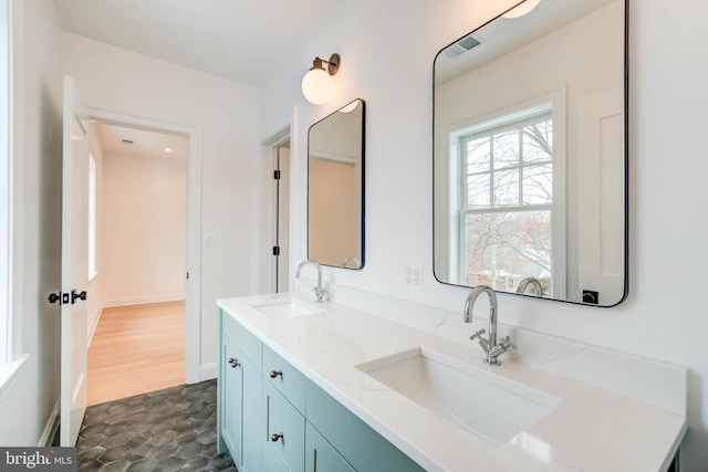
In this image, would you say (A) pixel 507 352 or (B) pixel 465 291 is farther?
(B) pixel 465 291

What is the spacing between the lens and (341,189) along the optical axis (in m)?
1.84

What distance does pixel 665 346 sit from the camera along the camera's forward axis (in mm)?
741

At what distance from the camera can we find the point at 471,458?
0.55m

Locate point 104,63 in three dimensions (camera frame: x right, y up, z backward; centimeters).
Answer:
(-180, 125, -237)

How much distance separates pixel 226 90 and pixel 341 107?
1557mm

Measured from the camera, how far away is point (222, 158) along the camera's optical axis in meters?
2.85

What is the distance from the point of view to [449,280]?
3.96ft

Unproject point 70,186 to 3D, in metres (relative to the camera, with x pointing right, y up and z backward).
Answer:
(-1.40, 0.25, -1.62)

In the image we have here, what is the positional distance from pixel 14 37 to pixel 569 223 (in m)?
2.09

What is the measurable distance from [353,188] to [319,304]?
660 mm

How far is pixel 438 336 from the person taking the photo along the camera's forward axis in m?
1.20

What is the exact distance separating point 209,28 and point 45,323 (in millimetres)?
2012

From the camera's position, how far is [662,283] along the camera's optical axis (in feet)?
2.46

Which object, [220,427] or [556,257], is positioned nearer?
[556,257]

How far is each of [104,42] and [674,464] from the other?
11.5 ft

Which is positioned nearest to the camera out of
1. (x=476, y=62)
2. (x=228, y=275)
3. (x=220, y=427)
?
(x=476, y=62)

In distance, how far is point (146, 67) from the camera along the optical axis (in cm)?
253

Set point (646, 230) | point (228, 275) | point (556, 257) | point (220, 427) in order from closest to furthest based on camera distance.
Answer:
point (646, 230) < point (556, 257) < point (220, 427) < point (228, 275)

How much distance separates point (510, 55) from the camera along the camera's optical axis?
41.0 inches

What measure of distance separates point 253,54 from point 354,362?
242cm

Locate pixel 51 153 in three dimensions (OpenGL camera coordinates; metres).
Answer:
(-1.72, 0.47, -1.86)

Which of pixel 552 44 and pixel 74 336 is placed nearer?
pixel 552 44
